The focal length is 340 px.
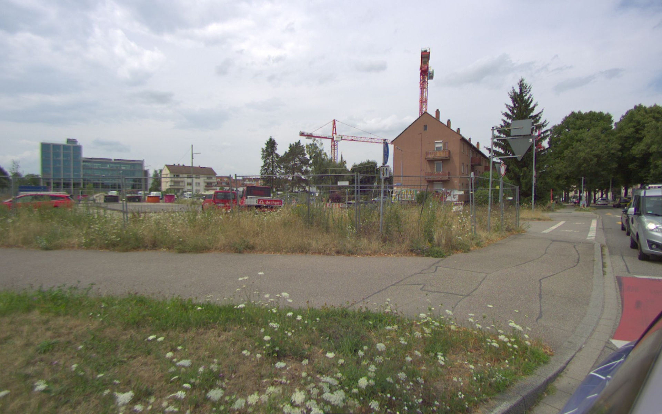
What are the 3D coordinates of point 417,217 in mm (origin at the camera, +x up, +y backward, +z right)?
(-393, -9804, 2587)

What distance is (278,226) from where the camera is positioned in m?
8.78

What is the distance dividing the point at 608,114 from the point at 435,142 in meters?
43.4

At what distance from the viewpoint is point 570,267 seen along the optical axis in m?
7.23

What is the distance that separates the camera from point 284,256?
7825mm

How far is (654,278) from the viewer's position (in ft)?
20.7

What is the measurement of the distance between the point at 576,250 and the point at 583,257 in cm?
110

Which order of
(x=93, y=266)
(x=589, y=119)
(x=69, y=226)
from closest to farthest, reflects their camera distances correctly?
(x=93, y=266)
(x=69, y=226)
(x=589, y=119)

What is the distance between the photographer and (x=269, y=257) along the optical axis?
7774 mm

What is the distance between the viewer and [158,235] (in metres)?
9.05

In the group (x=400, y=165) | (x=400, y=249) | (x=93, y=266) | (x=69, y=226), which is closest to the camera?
(x=93, y=266)

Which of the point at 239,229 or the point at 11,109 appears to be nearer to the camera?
the point at 11,109

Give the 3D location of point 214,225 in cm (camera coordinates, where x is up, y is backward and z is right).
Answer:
(-54, -852, -278)

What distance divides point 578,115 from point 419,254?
252 feet

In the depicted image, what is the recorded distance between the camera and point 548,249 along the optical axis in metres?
9.24

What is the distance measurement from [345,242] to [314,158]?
60.7 m

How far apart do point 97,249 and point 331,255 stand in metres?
6.09

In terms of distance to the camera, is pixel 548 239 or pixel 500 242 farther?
pixel 548 239

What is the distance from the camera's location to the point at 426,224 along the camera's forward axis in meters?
8.67

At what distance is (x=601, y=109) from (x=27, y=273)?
84.1 m

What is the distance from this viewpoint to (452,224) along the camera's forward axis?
10083mm

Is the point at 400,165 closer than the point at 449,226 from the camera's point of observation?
No

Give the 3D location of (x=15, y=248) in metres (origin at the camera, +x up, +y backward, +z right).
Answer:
(-1.14, -9.00, -8.18)
